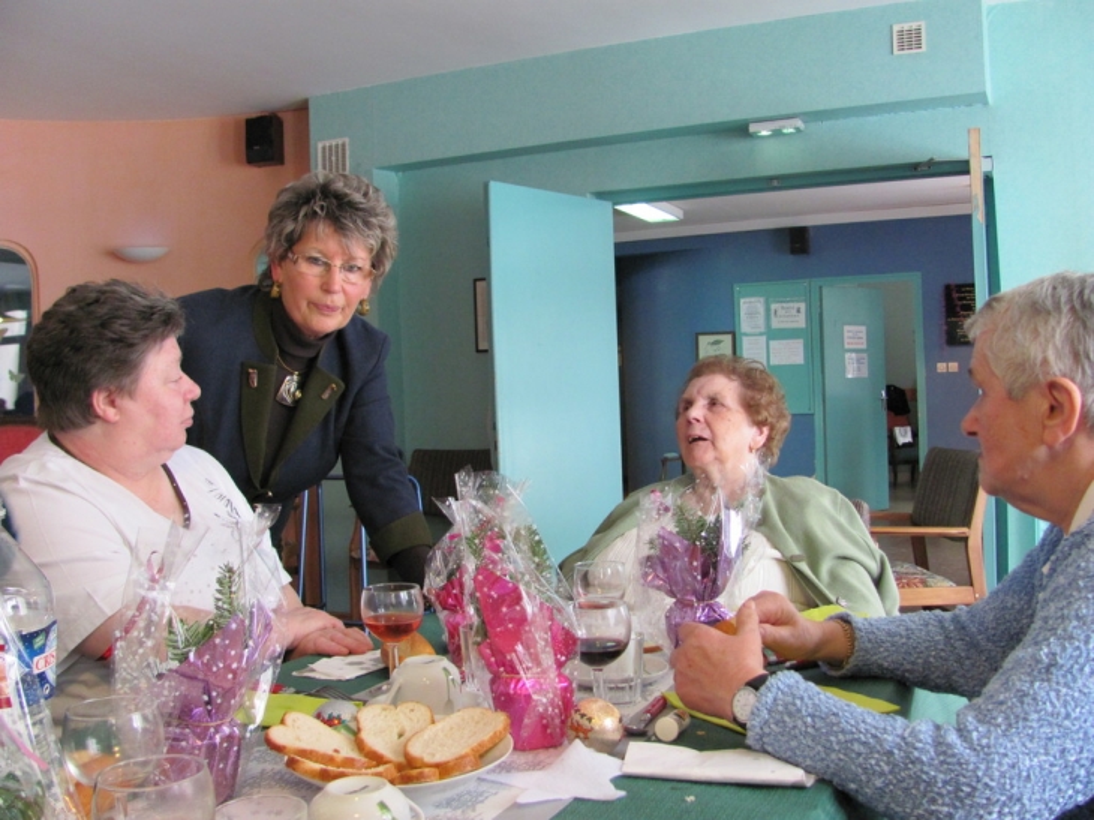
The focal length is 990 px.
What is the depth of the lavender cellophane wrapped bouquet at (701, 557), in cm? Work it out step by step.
Edges: (672, 487), (672, 647)
True size ≈ 24.9 cm
Size in pixels = 647 - 487 = 160 px
Distance from the camera = focal length · true size / size in pixels = 990 · 24.9 / 160 = 154.1 cm
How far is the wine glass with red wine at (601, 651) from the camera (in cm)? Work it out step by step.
Edges: (593, 598), (604, 697)
True size ≈ 13.6 cm
Size in pixels = √((604 - 593)² + (697 - 598)²) = 100 px
Distance from the camera = focal length · true size / size in pixels = 990 · 13.6 / 100 = 134.6 cm
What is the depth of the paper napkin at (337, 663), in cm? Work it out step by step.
Edges: (292, 675), (383, 662)
True size ≈ 15.3 cm
Size in pixels = √((383 - 292)² + (675 - 662)²) = 92 px
Distance from the camera = focal length · true size / size in pixels = 990 · 15.3 / 92 = 164.6 cm
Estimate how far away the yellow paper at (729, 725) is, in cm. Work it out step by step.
Edges: (687, 712), (898, 706)
True size ≈ 29.8 cm
Size in pixels = √((898 - 687)² + (712 - 706)²) = 211 px
Distance from the camera = focal length · true size / size in pixels = 990 · 29.8 / 211 = 139.8 cm
